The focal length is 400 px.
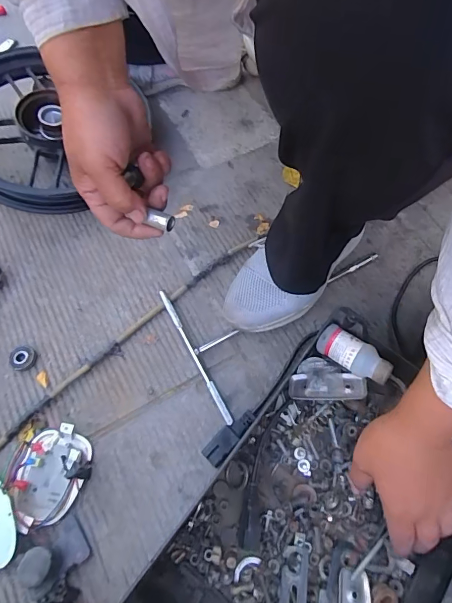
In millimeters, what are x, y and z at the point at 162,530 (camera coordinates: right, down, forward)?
(-62, 230, 445)

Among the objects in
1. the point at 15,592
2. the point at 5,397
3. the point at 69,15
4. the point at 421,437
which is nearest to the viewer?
the point at 69,15

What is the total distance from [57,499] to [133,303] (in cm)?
22.4

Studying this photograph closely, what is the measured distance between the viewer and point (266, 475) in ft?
1.494

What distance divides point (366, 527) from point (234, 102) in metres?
0.628

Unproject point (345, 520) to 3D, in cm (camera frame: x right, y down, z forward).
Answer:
(12.6, 22.6, 43.6)

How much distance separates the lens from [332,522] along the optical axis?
0.436 m

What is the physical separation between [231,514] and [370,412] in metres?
0.180

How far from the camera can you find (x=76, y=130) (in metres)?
0.301

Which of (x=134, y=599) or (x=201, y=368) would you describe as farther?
(x=201, y=368)

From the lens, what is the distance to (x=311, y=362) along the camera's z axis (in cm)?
46.2

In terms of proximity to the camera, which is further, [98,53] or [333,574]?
[333,574]

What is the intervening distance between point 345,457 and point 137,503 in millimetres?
225

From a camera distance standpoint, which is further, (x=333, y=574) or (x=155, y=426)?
(x=155, y=426)

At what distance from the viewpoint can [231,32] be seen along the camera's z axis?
0.434m

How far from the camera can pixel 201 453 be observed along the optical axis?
1.527ft

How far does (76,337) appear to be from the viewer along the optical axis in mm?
525

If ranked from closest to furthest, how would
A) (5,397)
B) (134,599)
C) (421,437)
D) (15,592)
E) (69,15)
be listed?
1. (69,15)
2. (421,437)
3. (134,599)
4. (15,592)
5. (5,397)

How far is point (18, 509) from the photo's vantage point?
1.463ft

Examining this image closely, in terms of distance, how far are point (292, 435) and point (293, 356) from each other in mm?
90

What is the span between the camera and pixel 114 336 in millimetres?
525

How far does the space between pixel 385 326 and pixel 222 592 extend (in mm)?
334

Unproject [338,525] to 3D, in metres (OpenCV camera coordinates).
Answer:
(0.118, 0.230, 0.435)
